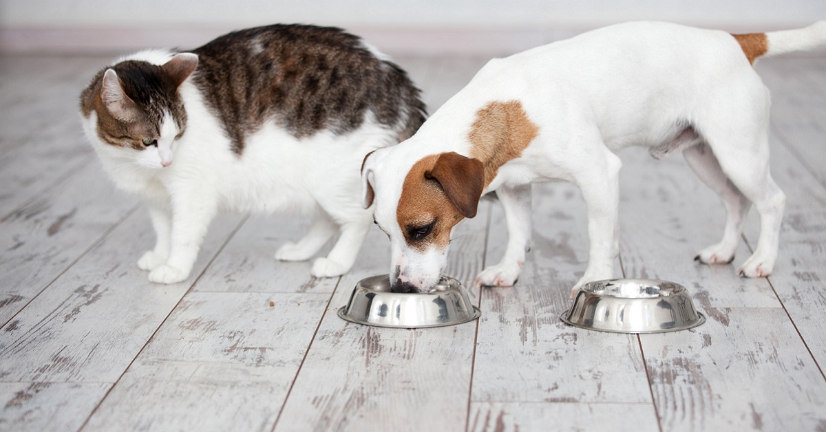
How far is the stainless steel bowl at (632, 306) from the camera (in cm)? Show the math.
Edges: (560, 316), (705, 316)
Physical span ≈ 37.2 cm
Apparent span = 705 - 560 = 145 px
Focal length ≈ 930 px
Depth = focal length × physical span / apparent span = 930 × 37.2 / 145 = 238.6 cm
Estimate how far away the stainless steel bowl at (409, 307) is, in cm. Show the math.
Edges: (338, 309), (480, 313)
Physical span ≈ 37.6 cm
Apparent span = √((480 - 338)² + (313 - 309)²) = 142 px
Depth = focal length × physical span / apparent span = 930 × 37.6 / 142 = 246.3 cm
